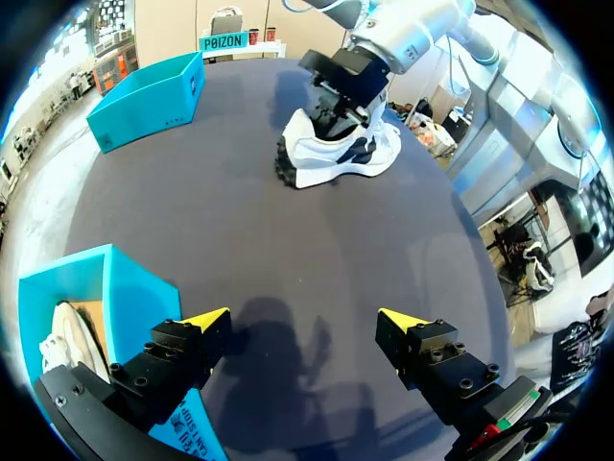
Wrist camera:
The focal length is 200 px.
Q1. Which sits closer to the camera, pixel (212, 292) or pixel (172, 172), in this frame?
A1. pixel (212, 292)

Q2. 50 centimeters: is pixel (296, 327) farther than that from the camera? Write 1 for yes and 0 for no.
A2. 0

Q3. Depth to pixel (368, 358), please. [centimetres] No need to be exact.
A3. 23 centimeters

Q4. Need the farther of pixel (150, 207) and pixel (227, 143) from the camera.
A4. pixel (227, 143)

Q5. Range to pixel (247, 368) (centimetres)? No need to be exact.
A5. 20 centimeters

